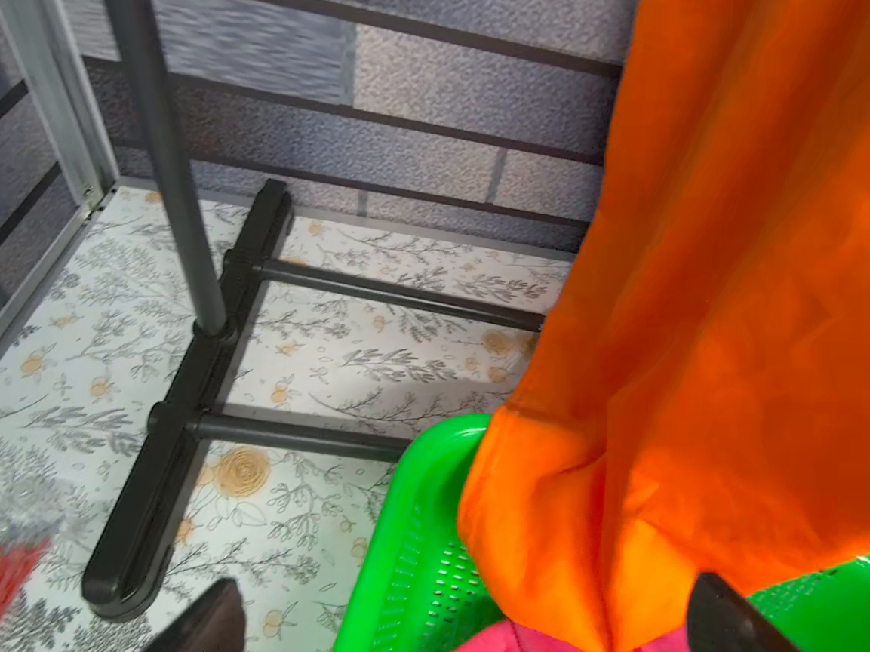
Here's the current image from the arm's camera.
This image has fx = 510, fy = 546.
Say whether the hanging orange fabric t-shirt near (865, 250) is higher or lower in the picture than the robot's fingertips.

Higher.

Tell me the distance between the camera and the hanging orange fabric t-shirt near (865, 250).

152 millimeters.

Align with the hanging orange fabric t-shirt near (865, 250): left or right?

Right.

